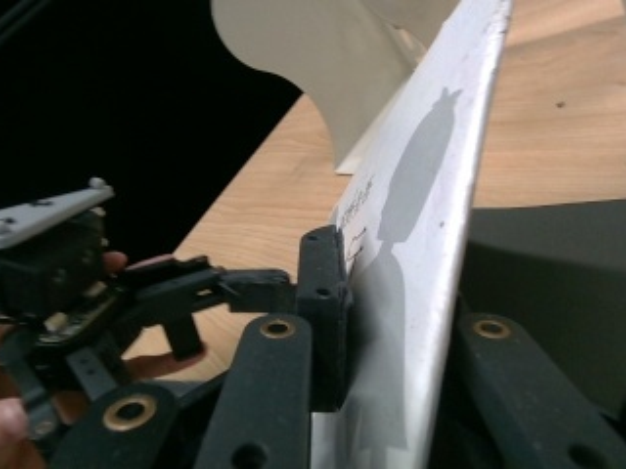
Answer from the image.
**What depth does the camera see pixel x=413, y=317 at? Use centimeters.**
6.8 cm.

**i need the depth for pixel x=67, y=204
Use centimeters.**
20.2 cm.

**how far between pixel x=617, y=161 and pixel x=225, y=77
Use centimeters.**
111.4 cm.

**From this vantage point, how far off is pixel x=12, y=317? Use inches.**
7.5 in.

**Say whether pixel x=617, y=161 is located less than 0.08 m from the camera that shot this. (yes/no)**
No.

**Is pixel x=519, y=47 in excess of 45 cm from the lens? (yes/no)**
No.

